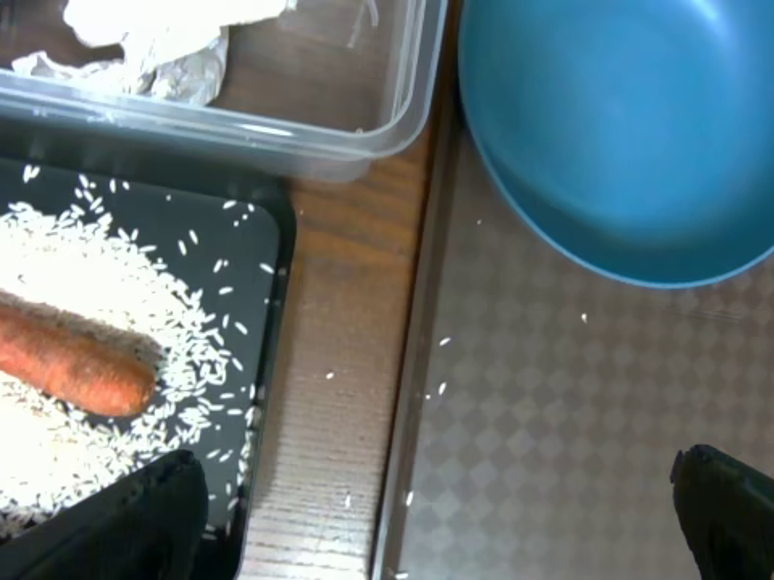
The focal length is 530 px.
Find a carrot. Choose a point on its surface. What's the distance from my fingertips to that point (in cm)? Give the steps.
Where the fingertips would meet: at (430, 476), depth ≈ 9.5 cm
Carrot: at (86, 372), depth ≈ 21.2 cm
Forward = object depth - fingertip depth = 21.2 - 9.5 = 11.7 cm
Right of the fingertips ≈ -14.2 cm
Down from the fingertips ≈ 0.0 cm
Straight-line distance = √(forward² + right² + down²) = √(11.7² + (-14.2)² + 0.0²) = 18.4 cm
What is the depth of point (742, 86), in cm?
29.2
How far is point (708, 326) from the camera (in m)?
0.302
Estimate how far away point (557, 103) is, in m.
0.282
